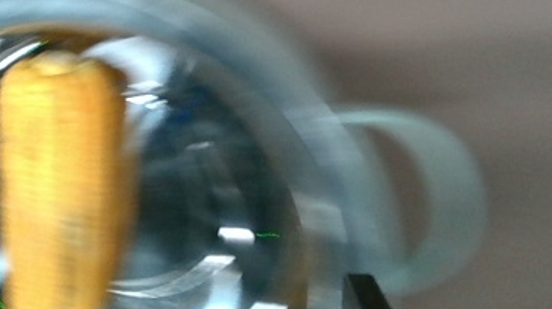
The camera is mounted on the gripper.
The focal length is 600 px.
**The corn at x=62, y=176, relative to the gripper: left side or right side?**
Left.

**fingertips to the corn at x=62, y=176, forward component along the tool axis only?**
7.6 cm.

